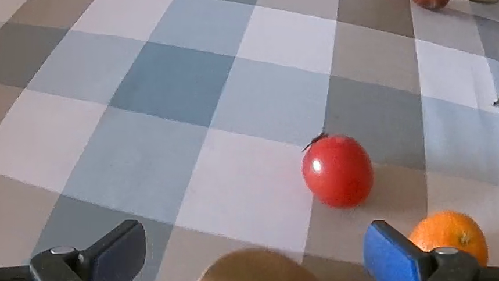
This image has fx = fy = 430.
**Toward which side of the image, left or right, must the orange at pixel x=444, y=228 move to be horizontally centred?**
left

**what sideways direction should the red tomato at pixel x=337, y=165 move in to be centred in the image horizontally?**
left

**With the orange at pixel x=444, y=228 as the fixed target, is the red tomato at pixel x=337, y=165 moved down or up in the image?**
down

